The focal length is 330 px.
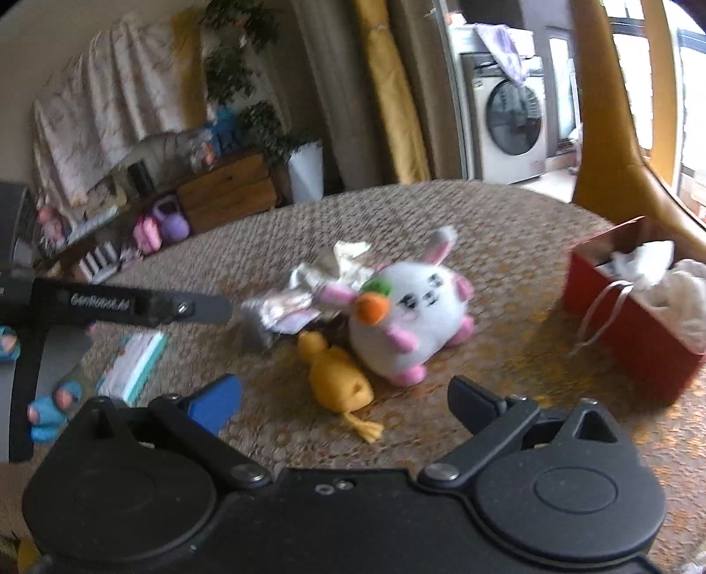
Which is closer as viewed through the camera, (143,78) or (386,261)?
(386,261)

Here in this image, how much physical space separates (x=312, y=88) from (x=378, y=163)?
572mm

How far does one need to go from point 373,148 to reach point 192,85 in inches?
42.24

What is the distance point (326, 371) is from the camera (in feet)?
0.854

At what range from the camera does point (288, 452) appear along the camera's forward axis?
242 millimetres

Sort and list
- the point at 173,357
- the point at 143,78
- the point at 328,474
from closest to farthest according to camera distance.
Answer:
1. the point at 328,474
2. the point at 173,357
3. the point at 143,78

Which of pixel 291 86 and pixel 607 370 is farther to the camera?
pixel 291 86

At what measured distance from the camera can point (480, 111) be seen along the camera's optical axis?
1.378 metres

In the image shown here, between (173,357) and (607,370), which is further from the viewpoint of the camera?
(173,357)

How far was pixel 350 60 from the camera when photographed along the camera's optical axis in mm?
1296

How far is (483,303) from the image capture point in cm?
32.2

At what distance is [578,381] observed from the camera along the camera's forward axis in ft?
0.722

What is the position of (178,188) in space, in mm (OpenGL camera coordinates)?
(-873, 588, -1473)

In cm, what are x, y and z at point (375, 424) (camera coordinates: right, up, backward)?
(2.3, -9.5, -24.2)

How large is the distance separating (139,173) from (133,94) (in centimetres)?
49.1

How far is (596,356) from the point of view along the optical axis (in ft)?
0.755

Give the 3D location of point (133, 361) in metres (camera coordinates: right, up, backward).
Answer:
(-0.267, -0.075, -0.345)

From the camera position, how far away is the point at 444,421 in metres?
0.233

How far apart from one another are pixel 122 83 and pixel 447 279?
1.997 meters

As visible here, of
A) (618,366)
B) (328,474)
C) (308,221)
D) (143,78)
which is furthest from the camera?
(143,78)

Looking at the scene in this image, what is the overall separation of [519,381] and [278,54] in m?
1.859

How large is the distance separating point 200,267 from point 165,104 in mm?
1475

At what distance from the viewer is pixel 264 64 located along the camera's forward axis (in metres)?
1.378
